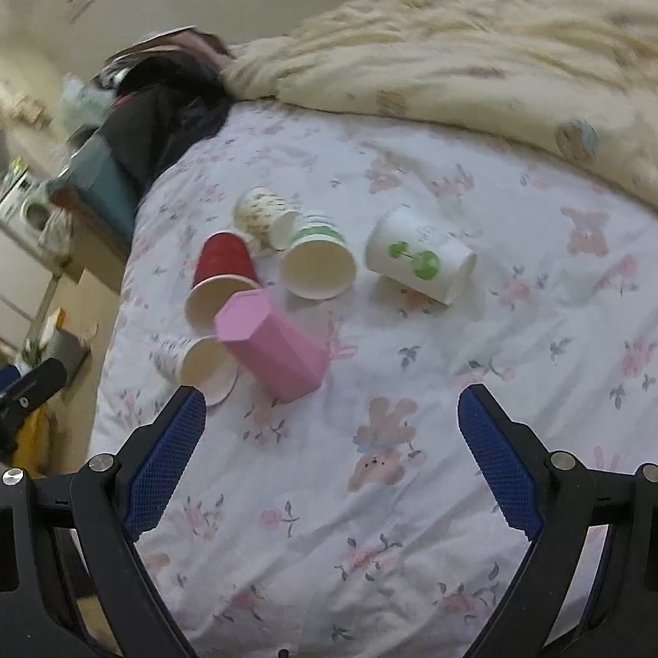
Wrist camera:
Operator: Answer up or down. In the frame, which way is the pink hexagonal cup at 271,351 from the spotted cup at 263,213?
Robot: down
Operator: Does the pink hexagonal cup at 271,351 measure more than 0.13 metres in width? Reply YES or NO.
Robot: NO
Operator: Is the green-banded cup at 317,262 found to the left or right of the floral white cup at 200,366 in this wrist-cam image?
Robot: right
Operator: If someone dragged the spotted cup at 263,213 to the pink hexagonal cup at 271,351, would that drag bring the object closer to the camera or farther from it?
Robot: closer
Operator: To place the red cup at 223,277 at the horizontal centre of the image, should we move it left or right?
Robot: right
